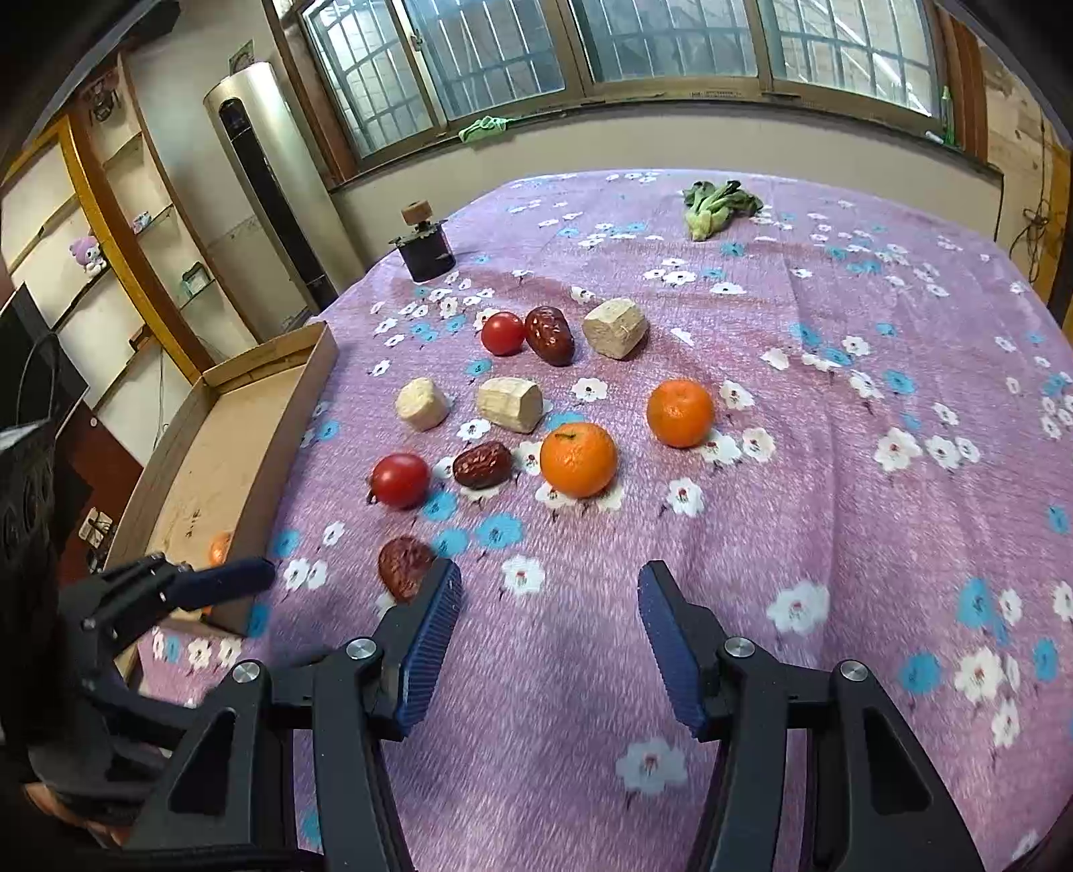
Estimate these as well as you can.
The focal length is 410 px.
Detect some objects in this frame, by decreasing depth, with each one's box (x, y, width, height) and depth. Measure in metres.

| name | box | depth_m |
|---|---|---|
| green cloth | [459, 116, 51, 28] | 1.092 |
| green cloth | [683, 180, 80, 61] | 0.349 |
| cardboard box | [106, 323, 231, 312] | 0.296 |
| red cherry tomato | [481, 312, 45, 44] | 0.276 |
| brown dried date | [524, 306, 51, 60] | 0.257 |
| beige cut root piece | [395, 377, 55, 54] | 0.248 |
| beige cut root piece | [582, 298, 67, 62] | 0.236 |
| beige cut root piece | [476, 377, 67, 56] | 0.222 |
| brown dried date | [452, 441, 60, 49] | 0.208 |
| red cherry tomato | [369, 453, 62, 56] | 0.208 |
| brown dried date | [378, 536, 57, 67] | 0.173 |

